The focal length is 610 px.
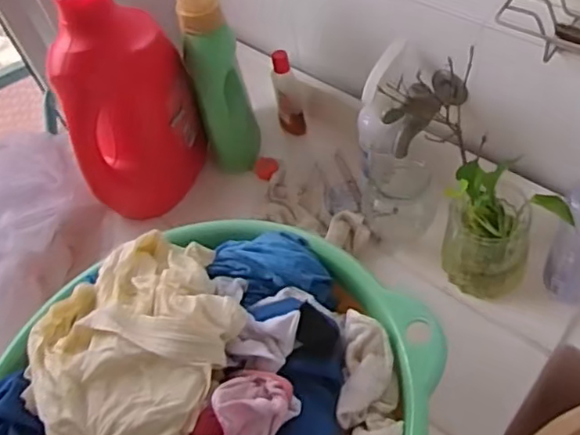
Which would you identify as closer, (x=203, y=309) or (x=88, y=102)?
(x=203, y=309)

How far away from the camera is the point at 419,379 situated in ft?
1.63

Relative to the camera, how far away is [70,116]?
69.9cm

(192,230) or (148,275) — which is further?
(192,230)

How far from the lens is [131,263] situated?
1.798ft

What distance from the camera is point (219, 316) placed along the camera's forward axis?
490 millimetres

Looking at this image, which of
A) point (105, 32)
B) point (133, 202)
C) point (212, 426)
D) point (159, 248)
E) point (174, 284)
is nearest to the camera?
point (212, 426)

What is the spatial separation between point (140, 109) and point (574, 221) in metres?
0.50

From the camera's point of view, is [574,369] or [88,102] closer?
[574,369]

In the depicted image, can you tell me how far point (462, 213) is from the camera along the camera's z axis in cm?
65.4

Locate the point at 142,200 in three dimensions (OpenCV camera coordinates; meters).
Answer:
(-0.192, -0.026, 0.841)

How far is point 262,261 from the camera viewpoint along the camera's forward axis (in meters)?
0.58

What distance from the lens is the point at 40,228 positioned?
0.79m

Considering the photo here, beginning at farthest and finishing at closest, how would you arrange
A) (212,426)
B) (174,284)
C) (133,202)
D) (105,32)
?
(133,202) → (105,32) → (174,284) → (212,426)

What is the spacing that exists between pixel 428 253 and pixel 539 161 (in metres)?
0.18

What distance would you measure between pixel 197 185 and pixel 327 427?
0.47 meters

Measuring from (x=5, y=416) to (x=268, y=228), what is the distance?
0.847 feet

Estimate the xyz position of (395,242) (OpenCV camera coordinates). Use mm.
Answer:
(134, 30, 762)

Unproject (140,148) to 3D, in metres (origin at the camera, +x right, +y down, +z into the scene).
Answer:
(-0.184, -0.089, 0.785)

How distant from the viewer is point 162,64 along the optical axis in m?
0.74

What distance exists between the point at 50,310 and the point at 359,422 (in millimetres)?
278

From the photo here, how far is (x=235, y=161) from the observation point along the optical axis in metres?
0.86

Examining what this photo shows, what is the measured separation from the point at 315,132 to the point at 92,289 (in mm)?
430
